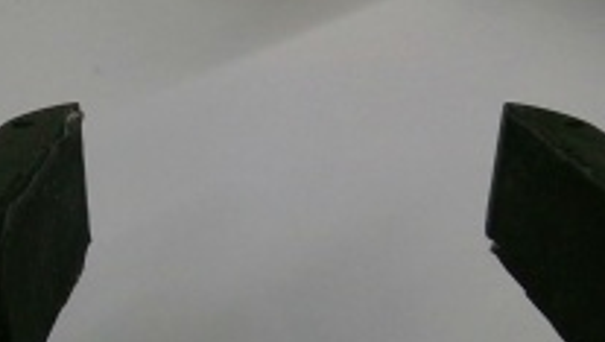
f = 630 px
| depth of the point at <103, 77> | 22.7 centimetres |
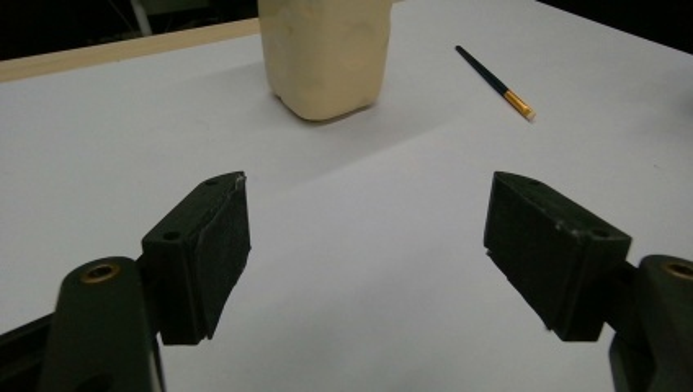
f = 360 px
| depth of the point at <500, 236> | 10.2 centimetres |
